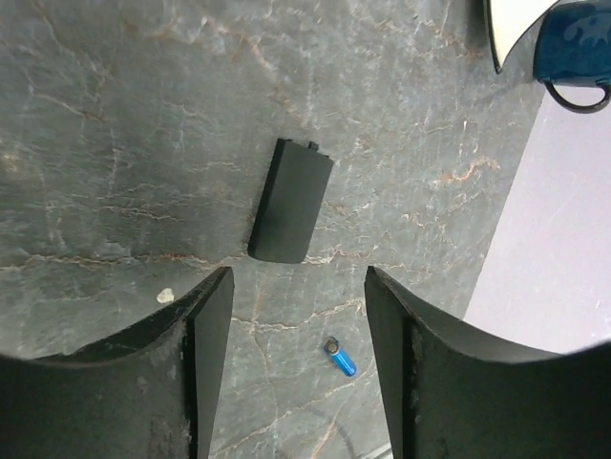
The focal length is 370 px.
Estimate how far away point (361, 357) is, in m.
0.30
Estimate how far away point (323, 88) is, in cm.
18.0
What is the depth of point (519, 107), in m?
0.43
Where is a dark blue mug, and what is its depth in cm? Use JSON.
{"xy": [574, 47], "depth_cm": 39.2}
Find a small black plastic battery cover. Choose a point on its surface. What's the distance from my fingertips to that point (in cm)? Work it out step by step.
Where the fingertips would meet: at (298, 276), depth ~ 14.9 cm
Small black plastic battery cover: at (300, 171), depth ~ 17.6 cm
Ahead = object depth - fingertip depth = 17.6 - 14.9 = 2.7 cm
Right of the fingertips ~ 0.1 cm
Down from the fingertips ~ -4.6 cm
Straight-line distance = sqrt(ahead**2 + right**2 + down**2) = sqrt(2.7**2 + 0.1**2 + (-4.6)**2) = 5.3 cm
